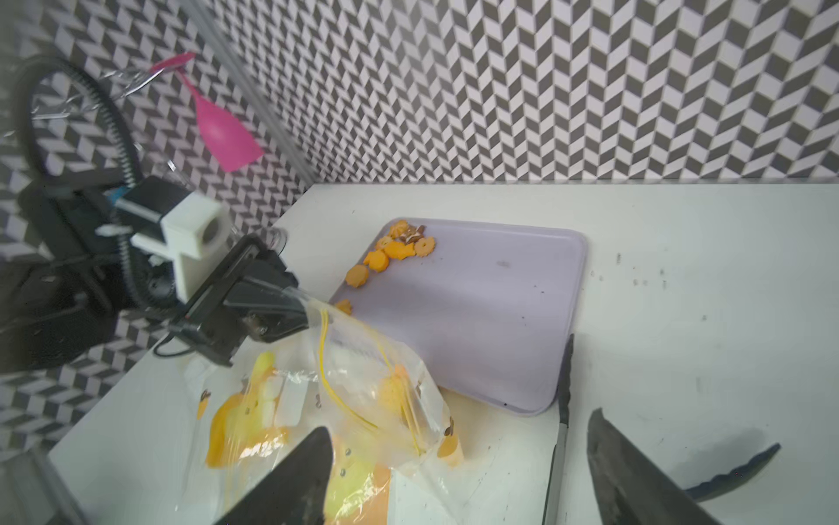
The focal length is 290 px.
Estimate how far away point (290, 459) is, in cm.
7.8
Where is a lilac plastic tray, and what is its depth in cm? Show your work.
Location: (479, 303)
Opposite edges: (367, 281), (570, 328)
Size in pixels = √((570 - 367)² + (328 - 281)²) = 208 px
Physical size ≈ 31.2 cm
Distance = focal length · physical size / size in pixels = 290 · 31.2 / 208 = 43.5 cm
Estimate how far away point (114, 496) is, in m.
0.381
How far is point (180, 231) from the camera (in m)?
0.177
